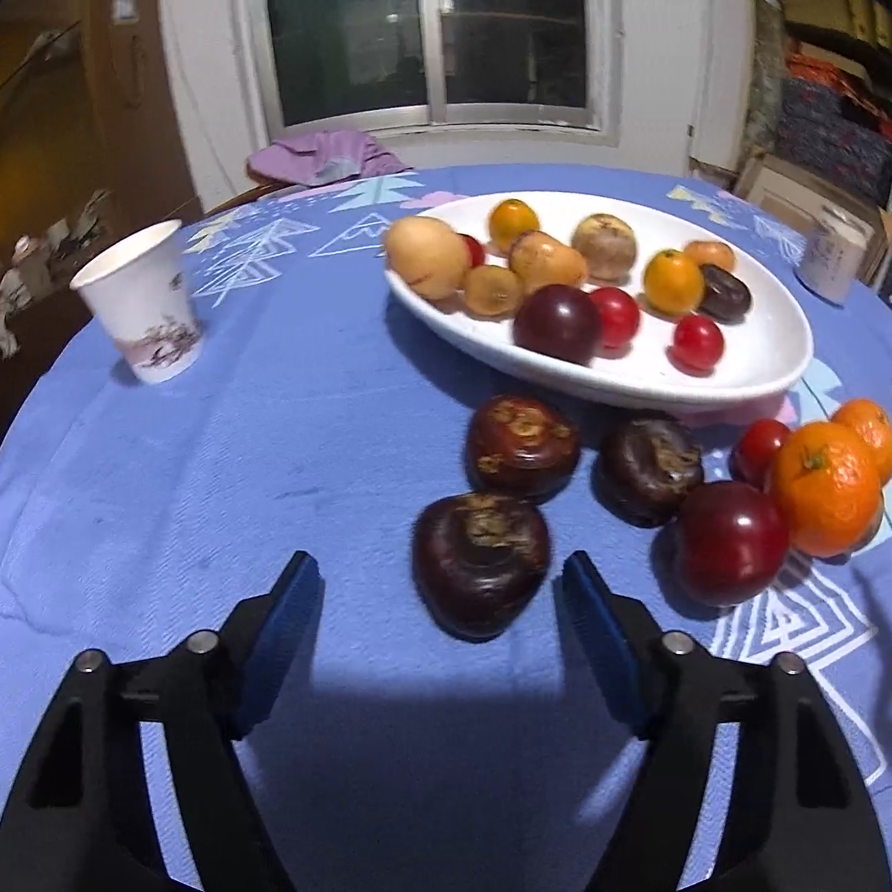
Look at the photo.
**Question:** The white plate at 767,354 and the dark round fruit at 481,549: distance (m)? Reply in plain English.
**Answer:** Straight-line distance, the white plate at 767,354 to the dark round fruit at 481,549: 0.200 m.

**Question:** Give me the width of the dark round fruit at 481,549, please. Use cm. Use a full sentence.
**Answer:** The estimated width of the dark round fruit at 481,549 is 3.8 cm.

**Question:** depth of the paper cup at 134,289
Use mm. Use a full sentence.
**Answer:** Looking through the camera, the paper cup at 134,289 is about 168 mm away.

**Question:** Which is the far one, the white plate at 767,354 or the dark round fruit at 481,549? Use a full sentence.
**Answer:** Seen from the camera, of the white plate at 767,354 and the dark round fruit at 481,549 the further one is the white plate.

